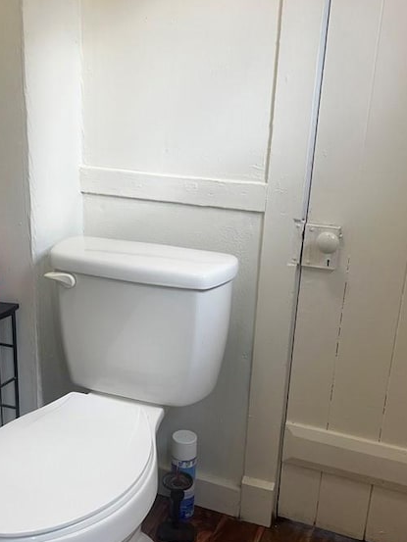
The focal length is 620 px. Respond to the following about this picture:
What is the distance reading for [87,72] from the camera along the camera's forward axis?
63.0 inches

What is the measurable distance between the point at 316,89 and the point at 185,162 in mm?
359

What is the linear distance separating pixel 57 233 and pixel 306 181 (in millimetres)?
659

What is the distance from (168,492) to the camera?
5.84 feet

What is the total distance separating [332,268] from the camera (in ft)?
4.98

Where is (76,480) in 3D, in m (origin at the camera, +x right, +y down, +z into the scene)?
(-0.25, 0.41, 1.18)

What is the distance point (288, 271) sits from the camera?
60.6 inches

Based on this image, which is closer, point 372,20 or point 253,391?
point 372,20

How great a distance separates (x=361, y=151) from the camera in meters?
1.43

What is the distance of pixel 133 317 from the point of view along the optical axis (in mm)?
1471

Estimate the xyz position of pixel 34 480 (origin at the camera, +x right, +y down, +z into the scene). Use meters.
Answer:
(-0.33, 0.41, 1.17)

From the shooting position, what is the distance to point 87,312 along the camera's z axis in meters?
1.51

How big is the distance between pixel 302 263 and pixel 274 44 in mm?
513

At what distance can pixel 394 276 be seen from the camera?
148cm

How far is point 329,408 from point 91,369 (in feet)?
2.06

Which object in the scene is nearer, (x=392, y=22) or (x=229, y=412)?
(x=392, y=22)

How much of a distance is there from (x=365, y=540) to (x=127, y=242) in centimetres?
104

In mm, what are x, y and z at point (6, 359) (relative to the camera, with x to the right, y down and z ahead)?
(-552, 247, 1685)

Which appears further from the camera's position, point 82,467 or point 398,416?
point 398,416

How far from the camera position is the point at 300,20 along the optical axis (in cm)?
139

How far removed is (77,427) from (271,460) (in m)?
0.60
